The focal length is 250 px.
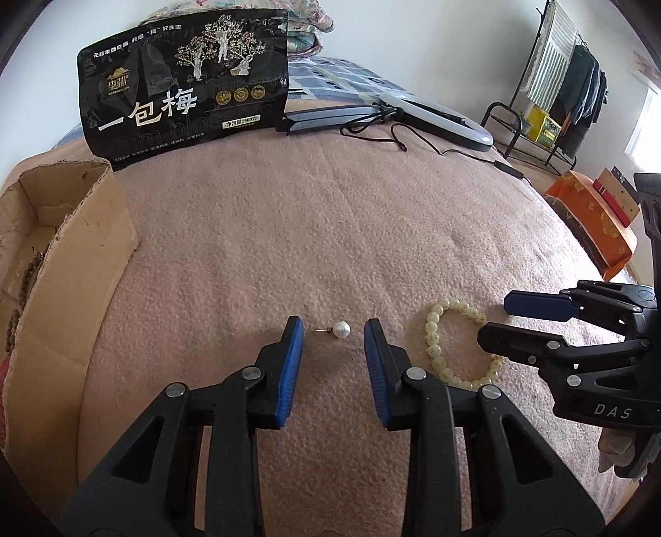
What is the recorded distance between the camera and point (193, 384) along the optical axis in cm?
9.6

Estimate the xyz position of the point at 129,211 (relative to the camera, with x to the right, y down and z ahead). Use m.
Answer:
(-0.162, -0.039, 0.154)

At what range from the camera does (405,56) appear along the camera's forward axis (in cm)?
115.7

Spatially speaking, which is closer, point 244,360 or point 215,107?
point 244,360

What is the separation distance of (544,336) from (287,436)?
13.6cm

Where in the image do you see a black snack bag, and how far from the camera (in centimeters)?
(182,86), 18.0 centimeters

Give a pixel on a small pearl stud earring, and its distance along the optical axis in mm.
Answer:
[339,329], 125 mm

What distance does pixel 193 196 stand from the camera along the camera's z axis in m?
0.174

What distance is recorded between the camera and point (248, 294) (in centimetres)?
13.2

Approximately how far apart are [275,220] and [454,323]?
136 mm

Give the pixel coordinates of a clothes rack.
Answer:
(554, 91)

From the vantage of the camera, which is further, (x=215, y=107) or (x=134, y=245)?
(x=215, y=107)

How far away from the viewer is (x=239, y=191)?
0.610 ft

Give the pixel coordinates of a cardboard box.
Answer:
[62, 264]

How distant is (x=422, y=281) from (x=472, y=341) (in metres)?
0.052

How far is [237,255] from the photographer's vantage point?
0.483ft

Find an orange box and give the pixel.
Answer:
(590, 223)

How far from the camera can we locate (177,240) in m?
0.146

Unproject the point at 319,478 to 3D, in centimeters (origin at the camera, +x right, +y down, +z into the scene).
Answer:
(-0.5, 9.4, 7.9)

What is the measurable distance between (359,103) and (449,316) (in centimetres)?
46.3

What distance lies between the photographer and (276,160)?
0.224m

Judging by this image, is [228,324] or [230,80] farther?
[230,80]
